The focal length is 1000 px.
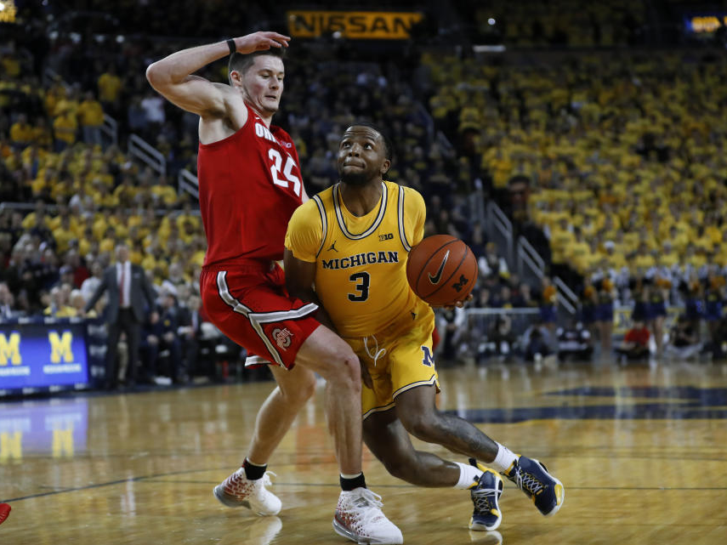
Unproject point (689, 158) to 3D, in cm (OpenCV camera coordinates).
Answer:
(776, -271, 2382)

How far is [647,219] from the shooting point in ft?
70.3

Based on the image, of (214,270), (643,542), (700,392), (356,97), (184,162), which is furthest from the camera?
(356,97)

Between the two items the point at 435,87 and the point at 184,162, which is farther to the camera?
the point at 435,87

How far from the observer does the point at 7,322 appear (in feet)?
40.0

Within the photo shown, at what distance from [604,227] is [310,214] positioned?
56.6 feet

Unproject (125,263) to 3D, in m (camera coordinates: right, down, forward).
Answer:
(-3.19, -0.13, 13.41)

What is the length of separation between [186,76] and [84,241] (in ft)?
36.7

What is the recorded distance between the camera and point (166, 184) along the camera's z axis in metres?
17.9

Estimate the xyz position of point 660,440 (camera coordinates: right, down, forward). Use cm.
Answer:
(201, 114, 679)

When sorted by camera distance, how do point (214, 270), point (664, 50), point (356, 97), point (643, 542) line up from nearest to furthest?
1. point (643, 542)
2. point (214, 270)
3. point (356, 97)
4. point (664, 50)

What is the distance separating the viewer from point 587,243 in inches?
801

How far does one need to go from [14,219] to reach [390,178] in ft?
22.9

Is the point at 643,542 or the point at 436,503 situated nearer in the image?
the point at 643,542

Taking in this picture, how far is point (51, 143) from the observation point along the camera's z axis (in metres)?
17.3

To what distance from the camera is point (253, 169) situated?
4.67m

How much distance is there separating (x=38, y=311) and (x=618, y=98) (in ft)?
54.8

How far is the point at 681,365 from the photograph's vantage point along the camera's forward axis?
1620 centimetres

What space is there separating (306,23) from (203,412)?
18.5 meters

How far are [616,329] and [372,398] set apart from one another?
51.0 ft

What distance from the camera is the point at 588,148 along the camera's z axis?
2327 centimetres

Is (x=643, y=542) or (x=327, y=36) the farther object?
(x=327, y=36)

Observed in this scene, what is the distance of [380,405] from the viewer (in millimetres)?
4531
